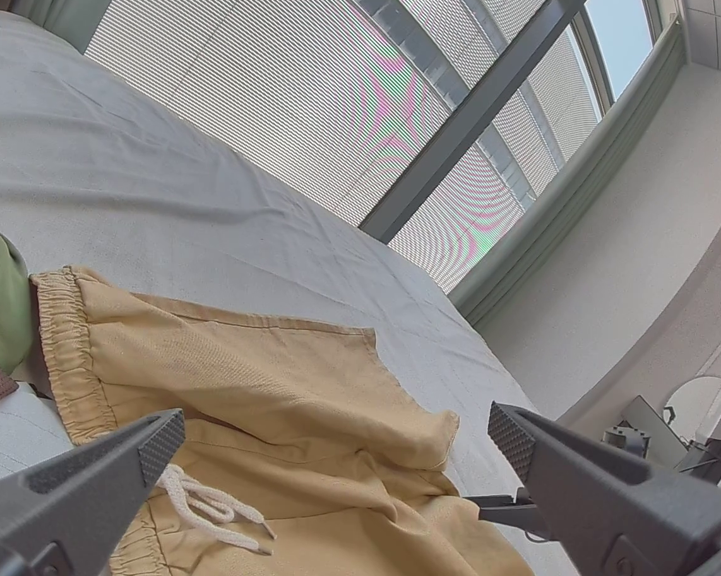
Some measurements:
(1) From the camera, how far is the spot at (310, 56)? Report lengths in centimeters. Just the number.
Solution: 95.8
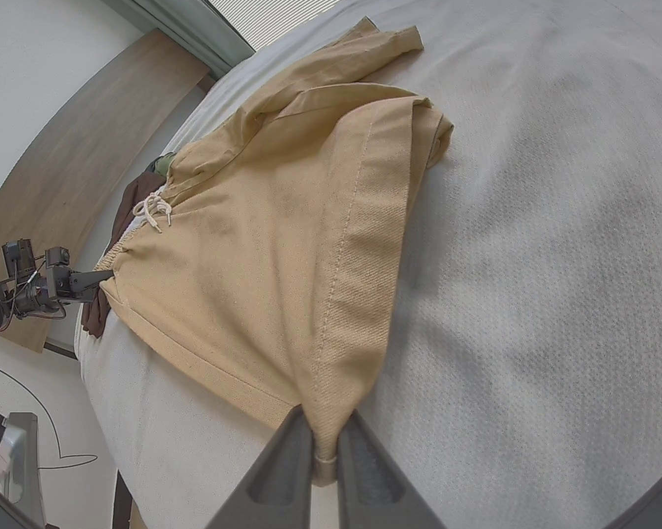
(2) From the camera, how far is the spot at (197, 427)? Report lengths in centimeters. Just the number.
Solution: 14.8
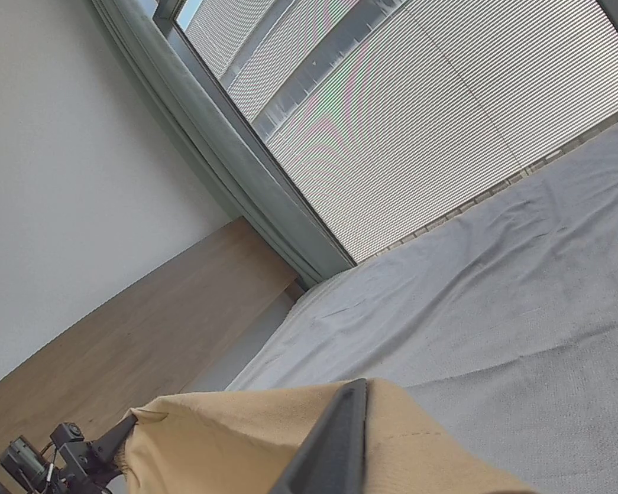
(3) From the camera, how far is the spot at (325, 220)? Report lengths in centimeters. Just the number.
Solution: 137.4
